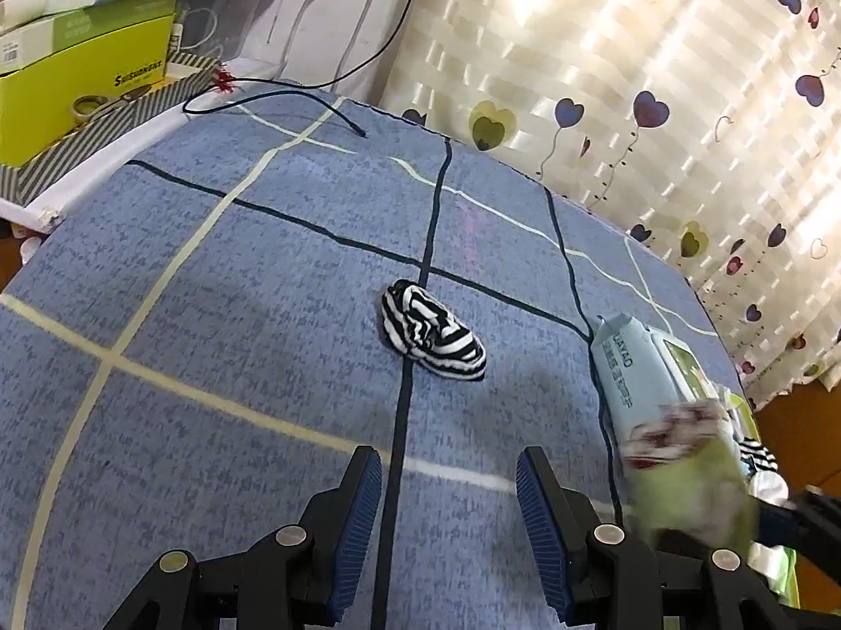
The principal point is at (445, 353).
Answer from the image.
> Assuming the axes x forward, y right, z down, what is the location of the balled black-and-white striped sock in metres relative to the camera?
(0.239, -0.008, -0.008)
